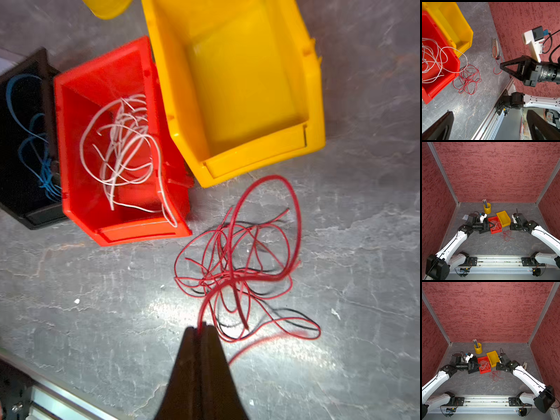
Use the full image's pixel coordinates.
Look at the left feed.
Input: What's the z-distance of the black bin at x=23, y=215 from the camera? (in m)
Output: 0.303 metres
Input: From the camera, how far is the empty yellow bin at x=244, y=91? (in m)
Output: 0.262 metres
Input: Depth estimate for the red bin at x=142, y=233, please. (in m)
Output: 0.261 metres
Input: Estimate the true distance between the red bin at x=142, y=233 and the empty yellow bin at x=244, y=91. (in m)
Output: 0.185 metres
